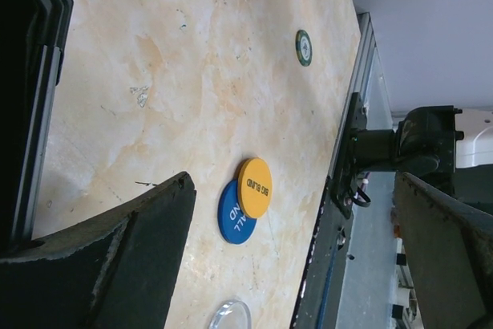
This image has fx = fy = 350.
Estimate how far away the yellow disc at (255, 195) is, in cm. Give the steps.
Actual span ≈ 4.7 cm
Edges: (255, 158), (255, 218)
Span in pixels = 218 − 158 = 60 px
Distance from the camera = focal length × actual span ÷ span in pixels = 350 × 4.7 ÷ 60 = 27.4 cm
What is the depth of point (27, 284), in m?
0.057
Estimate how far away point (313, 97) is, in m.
0.410
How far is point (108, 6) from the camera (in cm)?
16.8
